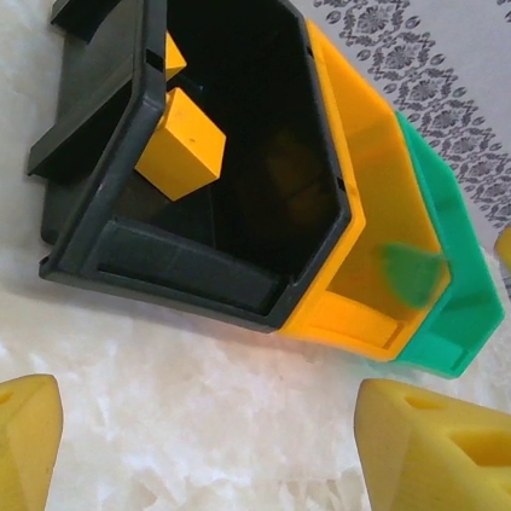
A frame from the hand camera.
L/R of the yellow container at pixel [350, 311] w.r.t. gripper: right
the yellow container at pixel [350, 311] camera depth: 10.1 inches
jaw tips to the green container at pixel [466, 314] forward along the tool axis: 9.8 inches
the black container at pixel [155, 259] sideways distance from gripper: 0.8 inches to the left
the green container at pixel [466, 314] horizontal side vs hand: right
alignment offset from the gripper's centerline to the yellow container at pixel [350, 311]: 3.0 inches to the right; 3.2 inches down
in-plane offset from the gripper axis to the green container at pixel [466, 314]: 8.3 inches to the right; 6.3 inches down
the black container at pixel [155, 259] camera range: 6.8 inches
